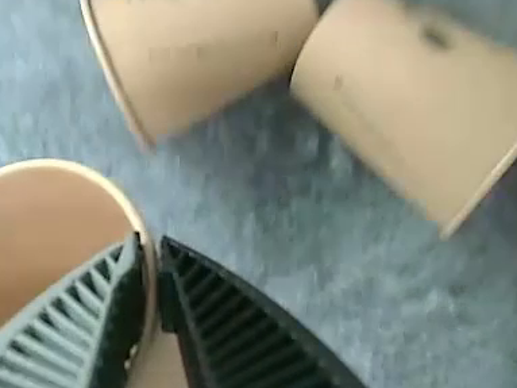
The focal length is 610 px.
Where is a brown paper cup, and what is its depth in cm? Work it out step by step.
Position in the image: (433, 103)
Endpoints: (329, 11), (513, 159)
Span in pixels = sqrt((513 - 329)^2 + (159 - 11)^2) = 236 px
Real span ≈ 8.9 cm
Distance from the camera = focal length * real span / span in pixels = 610 * 8.9 / 236 = 23.0 cm
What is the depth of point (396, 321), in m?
0.278
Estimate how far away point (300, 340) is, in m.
0.102
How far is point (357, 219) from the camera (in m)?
0.287
